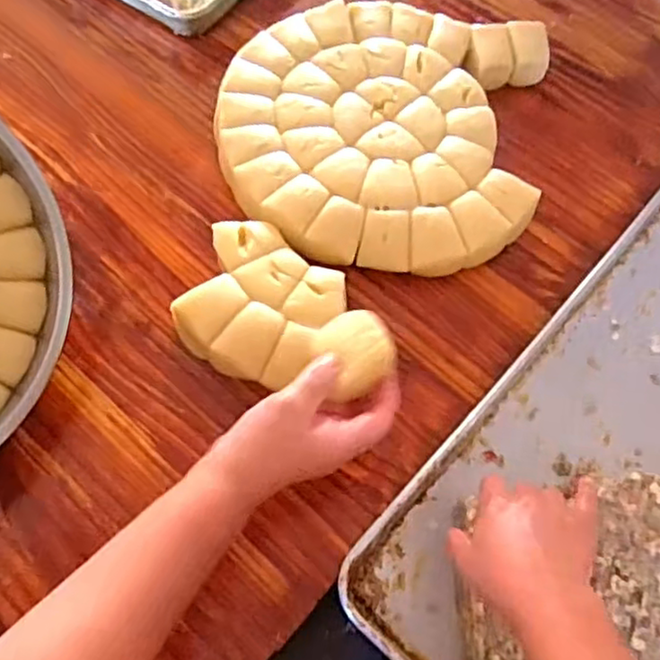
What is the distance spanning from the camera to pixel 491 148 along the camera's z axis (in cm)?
65.4

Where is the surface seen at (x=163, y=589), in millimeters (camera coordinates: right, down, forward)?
(-100, 155, 398)

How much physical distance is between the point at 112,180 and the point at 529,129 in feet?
1.462

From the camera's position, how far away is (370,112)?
25.99 inches

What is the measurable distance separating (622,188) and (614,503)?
324 millimetres

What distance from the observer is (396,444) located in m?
0.576

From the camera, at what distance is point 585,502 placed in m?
0.508

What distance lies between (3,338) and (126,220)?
171 millimetres

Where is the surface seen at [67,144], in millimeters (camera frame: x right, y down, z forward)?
(-272, -193, 675)

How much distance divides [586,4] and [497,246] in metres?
0.385

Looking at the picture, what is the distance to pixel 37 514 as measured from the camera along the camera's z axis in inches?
21.09

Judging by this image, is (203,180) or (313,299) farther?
(203,180)

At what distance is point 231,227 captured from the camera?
0.602 metres

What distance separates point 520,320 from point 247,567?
1.085 ft

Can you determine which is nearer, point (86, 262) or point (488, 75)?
point (86, 262)

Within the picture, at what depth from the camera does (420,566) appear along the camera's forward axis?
574 millimetres

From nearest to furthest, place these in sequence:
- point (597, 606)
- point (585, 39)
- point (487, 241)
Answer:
point (597, 606) → point (487, 241) → point (585, 39)

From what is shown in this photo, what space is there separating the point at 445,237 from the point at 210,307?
0.223 m

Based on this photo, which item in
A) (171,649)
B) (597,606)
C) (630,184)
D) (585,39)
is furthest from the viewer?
(585,39)

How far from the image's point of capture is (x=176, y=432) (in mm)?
574

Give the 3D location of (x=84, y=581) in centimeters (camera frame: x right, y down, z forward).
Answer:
(-14.6, 15.0, 39.4)

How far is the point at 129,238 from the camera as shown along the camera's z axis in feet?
2.097

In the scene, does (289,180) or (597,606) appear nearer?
(597,606)
